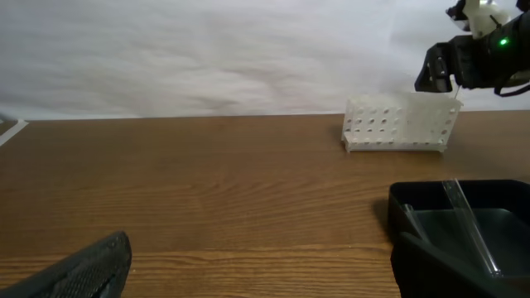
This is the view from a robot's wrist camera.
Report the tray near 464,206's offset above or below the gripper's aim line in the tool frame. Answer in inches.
Down: 5.6 inches.
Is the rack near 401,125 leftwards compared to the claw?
No.
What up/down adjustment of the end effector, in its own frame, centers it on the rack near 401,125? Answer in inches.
Down: 3.6 inches.
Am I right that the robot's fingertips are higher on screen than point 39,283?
Yes.
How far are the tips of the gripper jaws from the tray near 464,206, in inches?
14.2 inches.
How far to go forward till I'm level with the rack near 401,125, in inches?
14.5 inches.
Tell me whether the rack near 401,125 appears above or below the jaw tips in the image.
Above.
